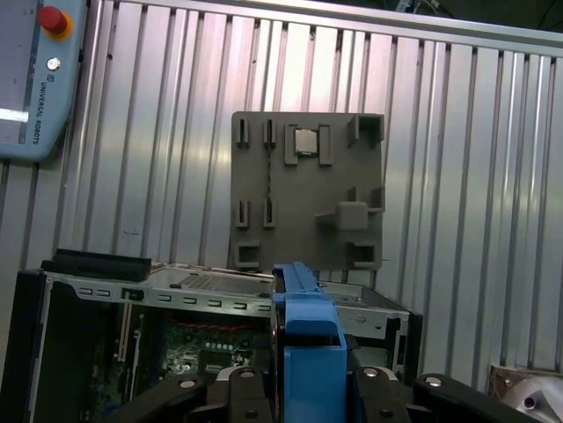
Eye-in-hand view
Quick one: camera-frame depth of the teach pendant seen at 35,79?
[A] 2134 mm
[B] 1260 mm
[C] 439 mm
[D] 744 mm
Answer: C
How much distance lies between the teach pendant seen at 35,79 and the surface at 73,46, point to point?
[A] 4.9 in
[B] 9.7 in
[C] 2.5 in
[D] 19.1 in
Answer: C
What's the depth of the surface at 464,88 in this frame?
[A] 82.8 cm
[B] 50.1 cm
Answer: B
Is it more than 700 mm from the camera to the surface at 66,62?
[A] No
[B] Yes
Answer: A
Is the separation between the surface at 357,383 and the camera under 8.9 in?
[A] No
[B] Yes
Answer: B
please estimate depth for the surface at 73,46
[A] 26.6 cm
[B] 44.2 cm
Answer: B
